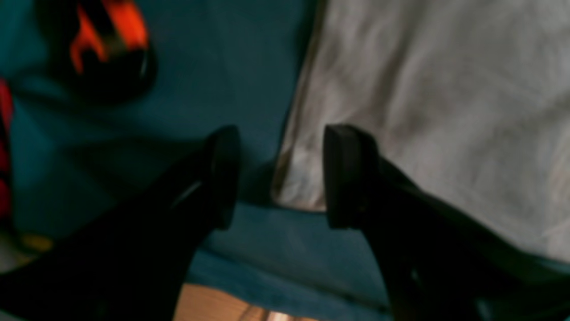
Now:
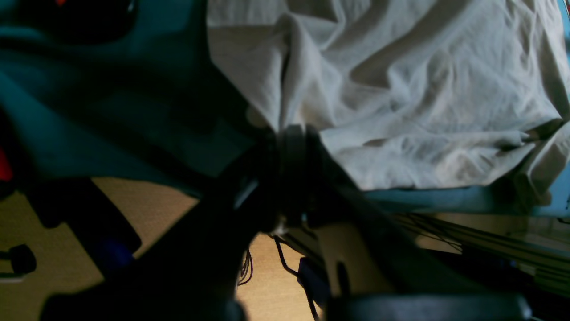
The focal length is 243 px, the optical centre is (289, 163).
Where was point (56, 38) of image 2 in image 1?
[82, 97]
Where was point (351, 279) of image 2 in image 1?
on the gripper
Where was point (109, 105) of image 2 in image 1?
[115, 158]
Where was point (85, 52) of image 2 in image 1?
[104, 109]
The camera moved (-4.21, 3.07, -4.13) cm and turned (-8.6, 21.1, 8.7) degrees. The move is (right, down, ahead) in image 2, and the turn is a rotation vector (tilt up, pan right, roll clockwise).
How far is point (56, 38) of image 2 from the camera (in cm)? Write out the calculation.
Match in image 1: (82, 97)
Lens distortion: small
Corrected for the turn = (82, 97) rotated by (8.6, -21.1, -8.7) degrees = (-208, 65)
Disparity in x = -208 - 56 = -264 px
Pixels from centre = -208 - 289 = -497 px
Depth = (focal length * move right - pixels from centre * move ahead) / disparity = (243 * (-4.21) - (-497) * (-4.13)) / (-264) = (-1023.03 - 2052.61) / (-264) = -3075.64 / (-264) = 11.7 cm
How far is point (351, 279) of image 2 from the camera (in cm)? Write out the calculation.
Match in image 1: it moves with the camera, so can't triangulate
Depth ~ 7.0 cm
